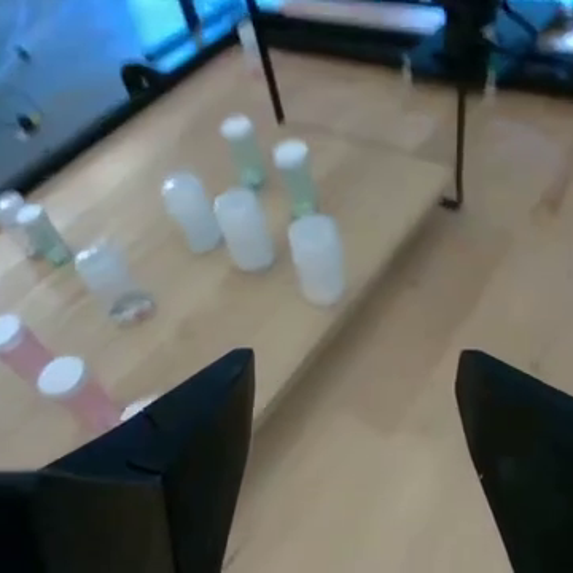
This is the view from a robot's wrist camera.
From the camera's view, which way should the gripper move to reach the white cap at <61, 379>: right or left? Left.
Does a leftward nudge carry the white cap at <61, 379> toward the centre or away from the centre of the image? Away from the centre.
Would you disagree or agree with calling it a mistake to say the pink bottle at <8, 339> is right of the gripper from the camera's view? Agree.
